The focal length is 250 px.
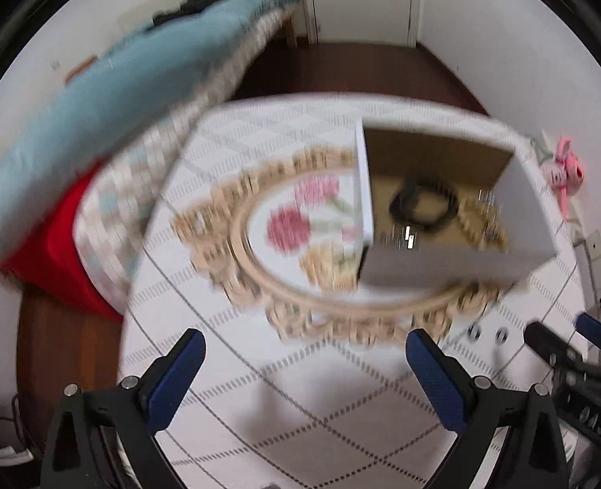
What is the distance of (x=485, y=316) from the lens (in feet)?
0.543

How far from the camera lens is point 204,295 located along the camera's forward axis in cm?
20.6

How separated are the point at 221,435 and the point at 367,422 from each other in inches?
4.69

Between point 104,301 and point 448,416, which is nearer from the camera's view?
point 448,416

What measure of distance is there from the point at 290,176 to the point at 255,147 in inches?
2.85

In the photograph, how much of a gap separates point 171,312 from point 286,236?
5.18 inches

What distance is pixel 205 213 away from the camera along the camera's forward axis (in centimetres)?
24.8

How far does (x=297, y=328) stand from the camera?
18.5 centimetres

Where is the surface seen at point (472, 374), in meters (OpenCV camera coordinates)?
(0.145, 0.106, 0.146)

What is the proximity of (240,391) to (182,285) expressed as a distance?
113 millimetres

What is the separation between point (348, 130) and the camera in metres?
0.282

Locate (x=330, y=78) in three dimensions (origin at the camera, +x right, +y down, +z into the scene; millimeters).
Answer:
(167, -956, 1160)

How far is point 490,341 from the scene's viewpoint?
0.507 feet

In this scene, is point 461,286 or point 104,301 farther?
point 104,301

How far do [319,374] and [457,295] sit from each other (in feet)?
0.447

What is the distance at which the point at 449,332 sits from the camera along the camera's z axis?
16.6cm

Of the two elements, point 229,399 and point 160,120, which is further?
point 160,120

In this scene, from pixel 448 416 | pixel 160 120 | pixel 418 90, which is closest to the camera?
pixel 448 416

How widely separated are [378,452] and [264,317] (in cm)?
14.8

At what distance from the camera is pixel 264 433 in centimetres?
14.8

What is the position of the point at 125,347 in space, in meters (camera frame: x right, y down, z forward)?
(-0.182, 0.103, 0.187)

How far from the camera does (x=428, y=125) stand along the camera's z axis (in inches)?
10.99

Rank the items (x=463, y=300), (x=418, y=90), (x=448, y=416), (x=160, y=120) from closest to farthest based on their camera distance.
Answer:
1. (x=448, y=416)
2. (x=463, y=300)
3. (x=160, y=120)
4. (x=418, y=90)
